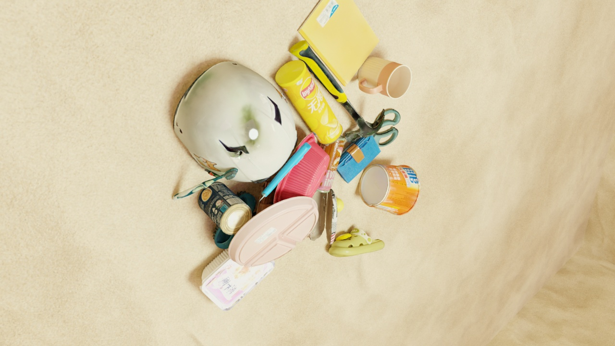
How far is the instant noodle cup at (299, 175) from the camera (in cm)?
101.8
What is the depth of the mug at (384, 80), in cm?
107.5
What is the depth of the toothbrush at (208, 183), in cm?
87.1
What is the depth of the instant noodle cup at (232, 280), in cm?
107.7
